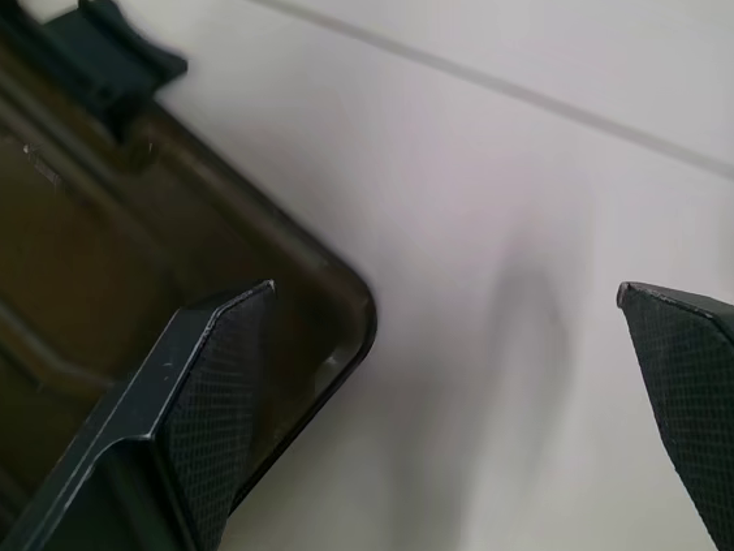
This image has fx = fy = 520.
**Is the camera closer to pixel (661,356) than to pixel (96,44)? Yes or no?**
yes

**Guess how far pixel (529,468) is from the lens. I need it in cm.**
12.2 cm

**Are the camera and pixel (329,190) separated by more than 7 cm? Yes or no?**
yes

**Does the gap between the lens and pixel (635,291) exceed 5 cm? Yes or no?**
yes

